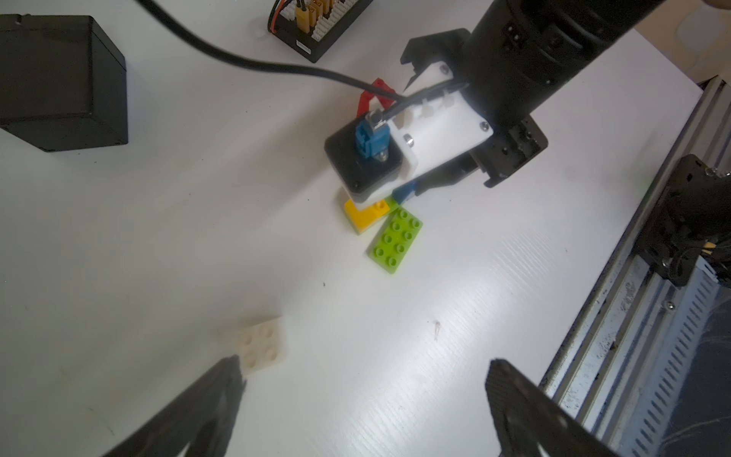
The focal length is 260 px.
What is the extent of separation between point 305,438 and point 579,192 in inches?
16.24

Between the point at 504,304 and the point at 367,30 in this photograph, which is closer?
the point at 504,304

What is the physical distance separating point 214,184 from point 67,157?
13.4 centimetres

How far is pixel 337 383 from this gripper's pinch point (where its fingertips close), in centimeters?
16.6

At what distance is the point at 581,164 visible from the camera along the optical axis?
0.347 metres

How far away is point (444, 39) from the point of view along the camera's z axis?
0.550 ft

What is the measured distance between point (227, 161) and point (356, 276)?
0.175 m

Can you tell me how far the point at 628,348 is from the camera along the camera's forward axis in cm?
29.1

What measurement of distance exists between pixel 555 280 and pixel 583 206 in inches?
4.20

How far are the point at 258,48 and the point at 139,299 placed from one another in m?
0.281

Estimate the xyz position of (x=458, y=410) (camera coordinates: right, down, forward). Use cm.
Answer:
(9.2, 16.7, 24.8)

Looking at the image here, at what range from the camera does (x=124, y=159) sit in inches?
9.87

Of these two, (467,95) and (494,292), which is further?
(494,292)

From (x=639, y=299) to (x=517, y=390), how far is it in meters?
0.373

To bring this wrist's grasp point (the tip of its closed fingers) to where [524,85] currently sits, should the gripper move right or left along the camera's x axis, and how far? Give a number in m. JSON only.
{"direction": "right", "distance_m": 0.085}

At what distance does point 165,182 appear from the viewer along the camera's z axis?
25.2 cm

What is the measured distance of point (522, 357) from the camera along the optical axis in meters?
0.270

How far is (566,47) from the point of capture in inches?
4.56

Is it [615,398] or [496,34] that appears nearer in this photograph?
[496,34]

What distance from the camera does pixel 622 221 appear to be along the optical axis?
33.6cm

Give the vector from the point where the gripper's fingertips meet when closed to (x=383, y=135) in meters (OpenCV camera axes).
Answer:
(0.009, -0.090, 0.025)

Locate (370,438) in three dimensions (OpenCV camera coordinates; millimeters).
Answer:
(5, 179, 229)

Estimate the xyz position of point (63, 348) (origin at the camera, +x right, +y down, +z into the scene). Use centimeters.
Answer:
(-24.6, 9.3, 20.8)

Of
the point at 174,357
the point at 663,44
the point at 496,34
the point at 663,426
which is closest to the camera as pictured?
the point at 496,34

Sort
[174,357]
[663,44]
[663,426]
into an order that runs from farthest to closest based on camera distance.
[663,44] → [663,426] → [174,357]

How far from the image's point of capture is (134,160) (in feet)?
0.827

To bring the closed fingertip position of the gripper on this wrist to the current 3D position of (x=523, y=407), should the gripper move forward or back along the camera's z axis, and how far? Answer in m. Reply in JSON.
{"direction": "back", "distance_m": 0.022}
